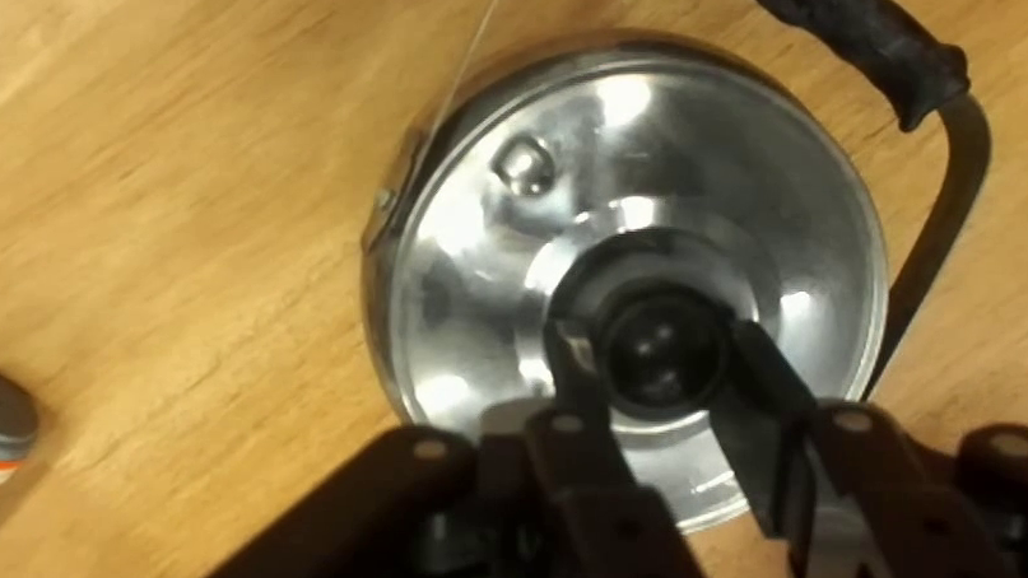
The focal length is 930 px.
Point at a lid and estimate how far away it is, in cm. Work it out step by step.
Position in the image: (633, 171)
Opposite edges: (395, 252), (872, 207)
Apparent size = √((872 − 395)² + (252 − 207)²) = 479 px
Real size ≈ 9.0 cm
Depth = focal length × real size / apparent size = 930 × 9.0 / 479 = 17.5 cm
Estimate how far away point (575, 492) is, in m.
0.103
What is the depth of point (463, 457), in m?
0.119
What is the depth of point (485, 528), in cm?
11.7
